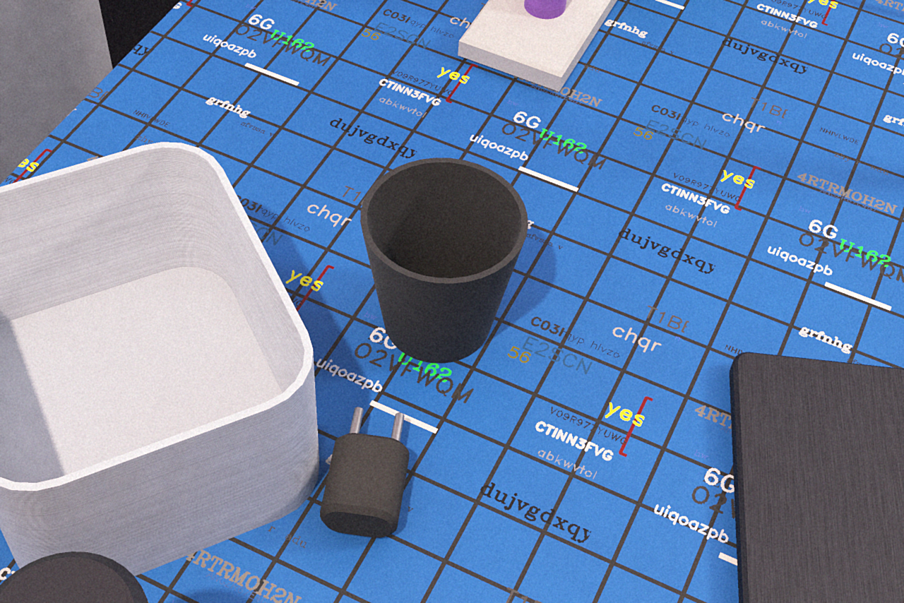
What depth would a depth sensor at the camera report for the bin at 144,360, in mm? About 622 millimetres.
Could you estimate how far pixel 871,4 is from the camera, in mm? 821 millimetres from the camera.
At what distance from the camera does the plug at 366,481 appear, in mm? Its depth is about 563 millimetres.
